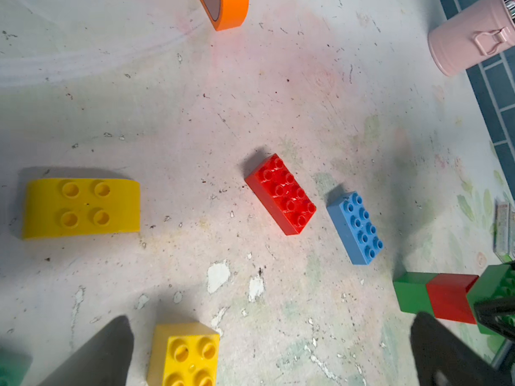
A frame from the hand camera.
- Exercise: find the lateral displacement from the fingertips to the green brick @ (411, 284). I need it in cm. No need to be exact. Positive means left.
= -15
- Pick whichever of the blue square @ (349, 215) and the yellow square brick @ (70, 206) is closer to the fingertips.
= yellow square brick
- How far away along the pointing direction is the green brick @ (411, 284) from the gripper fingertips (cm)? No need to be exact.
= 15
